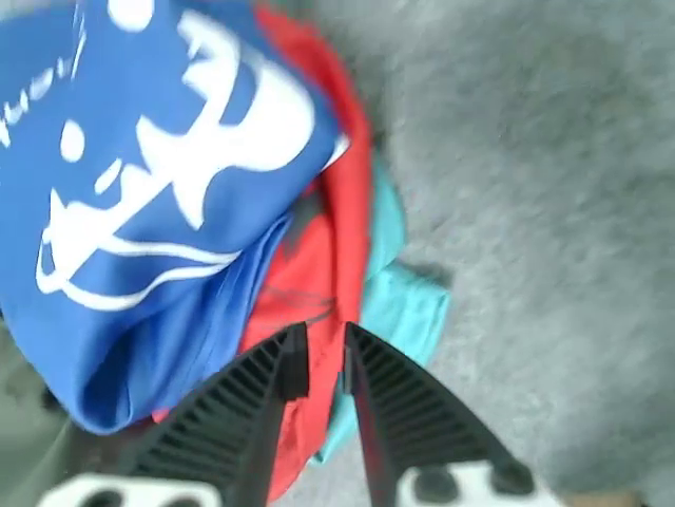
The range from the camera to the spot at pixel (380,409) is 9.5 cm.
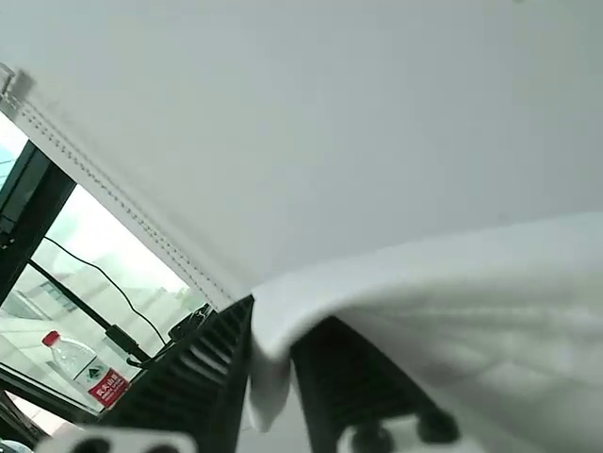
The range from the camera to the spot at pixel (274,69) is 47.6 cm.
